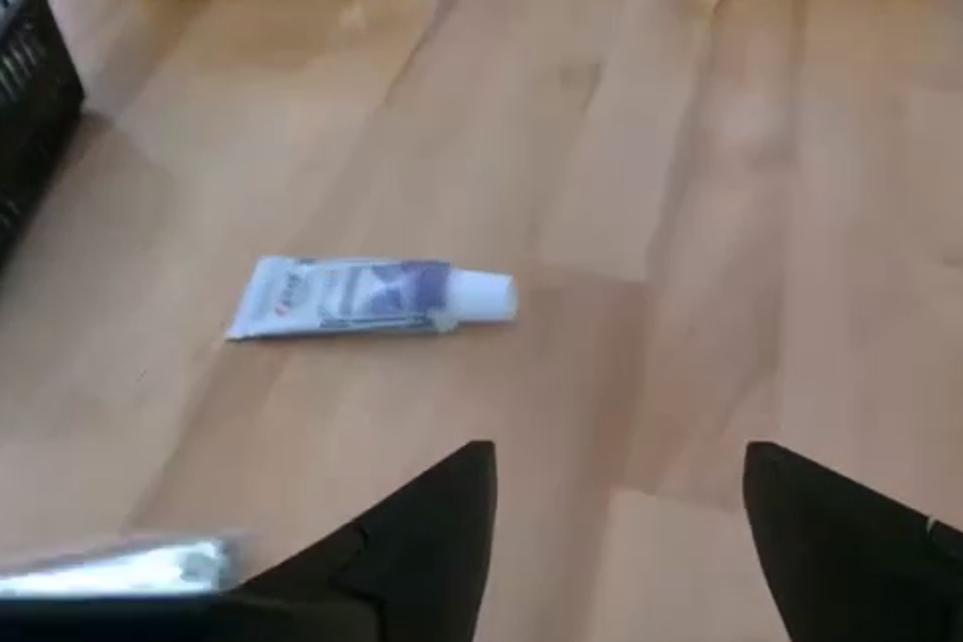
What's the straight-line gap from fingertip to the packet at (96, 569)? Give it in centimeters. Answer: Estimated at 15.6 cm.
How should I move — left/right, up/down — so the gripper aims at the tube at (373, 299)? Give it in centimeters. Answer: 7.4 cm to the left and 0.3 cm up, then it's aligned.
Estimate the distance from the camera to the tube at (373, 299). Give it in centimeters. Answer: It's roughly 21.2 cm from the lens.
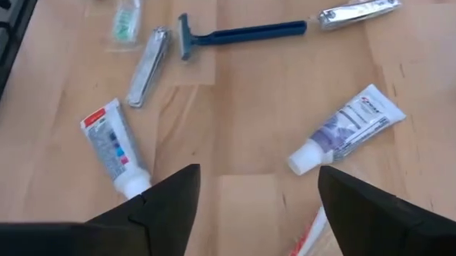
What's the straight-line gap from fingertip to the toothpaste tube at (351, 130)? Give it in centimeters. Answer: Estimated at 9.6 cm.
